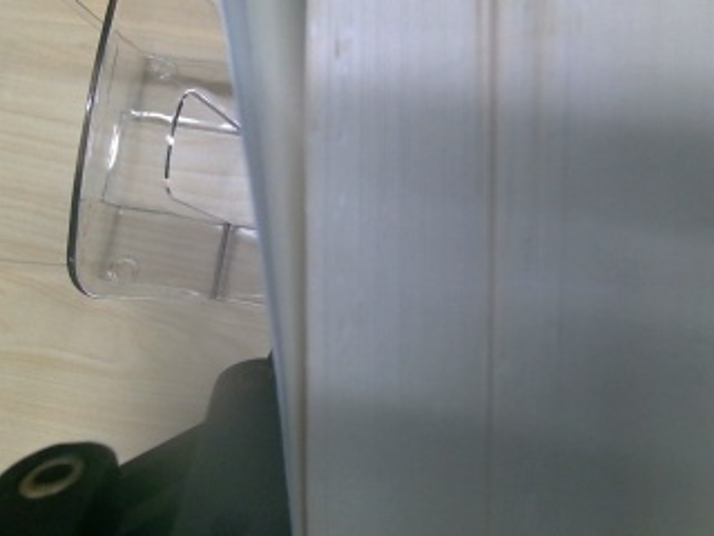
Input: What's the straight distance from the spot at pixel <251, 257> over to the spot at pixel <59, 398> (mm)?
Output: 145 millimetres
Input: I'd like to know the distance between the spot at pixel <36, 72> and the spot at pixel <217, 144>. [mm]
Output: 127 millimetres
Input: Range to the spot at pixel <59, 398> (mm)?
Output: 306 millimetres
